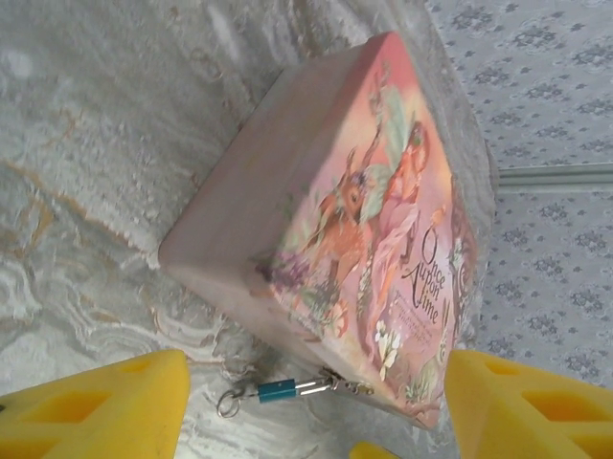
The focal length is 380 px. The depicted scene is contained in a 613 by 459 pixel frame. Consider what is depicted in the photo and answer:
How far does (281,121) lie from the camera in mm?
215

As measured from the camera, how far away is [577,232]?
729 mm

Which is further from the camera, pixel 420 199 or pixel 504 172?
pixel 504 172

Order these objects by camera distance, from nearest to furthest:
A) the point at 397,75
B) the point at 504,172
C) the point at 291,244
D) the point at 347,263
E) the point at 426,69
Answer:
the point at 291,244, the point at 347,263, the point at 397,75, the point at 426,69, the point at 504,172

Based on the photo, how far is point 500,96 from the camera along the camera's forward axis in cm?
61.4

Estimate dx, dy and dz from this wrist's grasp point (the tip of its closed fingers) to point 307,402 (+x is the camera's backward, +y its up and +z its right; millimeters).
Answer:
(-216, -107, -4)

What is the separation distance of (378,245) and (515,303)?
662 mm

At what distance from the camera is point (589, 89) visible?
0.557 m

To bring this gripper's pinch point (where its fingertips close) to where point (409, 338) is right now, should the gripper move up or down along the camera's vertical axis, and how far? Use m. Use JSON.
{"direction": "down", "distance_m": 0.039}

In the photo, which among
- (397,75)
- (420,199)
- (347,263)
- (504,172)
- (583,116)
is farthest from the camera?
(504,172)

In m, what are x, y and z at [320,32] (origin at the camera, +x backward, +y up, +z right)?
(-0.300, 0.159, 0.007)

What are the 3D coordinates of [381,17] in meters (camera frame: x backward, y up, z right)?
(-0.375, 0.214, 0.071)

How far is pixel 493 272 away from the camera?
0.792 meters

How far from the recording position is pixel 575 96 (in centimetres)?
57.6

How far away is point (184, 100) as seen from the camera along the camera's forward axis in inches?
8.23

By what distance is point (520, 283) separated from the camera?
0.755 m

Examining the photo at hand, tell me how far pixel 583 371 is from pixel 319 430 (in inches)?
22.59

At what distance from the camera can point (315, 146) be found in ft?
0.586

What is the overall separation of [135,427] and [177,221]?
15.3 centimetres

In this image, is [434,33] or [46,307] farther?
[434,33]

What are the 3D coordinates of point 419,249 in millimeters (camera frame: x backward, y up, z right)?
(-258, -13, 74)

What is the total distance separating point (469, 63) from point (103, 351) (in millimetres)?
601

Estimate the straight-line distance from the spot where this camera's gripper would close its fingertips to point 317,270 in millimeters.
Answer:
80

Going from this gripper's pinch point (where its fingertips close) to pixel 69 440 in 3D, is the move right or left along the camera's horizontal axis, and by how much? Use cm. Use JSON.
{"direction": "left", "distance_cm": 3.7}

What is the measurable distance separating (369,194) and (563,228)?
72.0 centimetres

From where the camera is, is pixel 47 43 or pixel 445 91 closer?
pixel 47 43

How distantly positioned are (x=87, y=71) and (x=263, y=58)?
118 mm
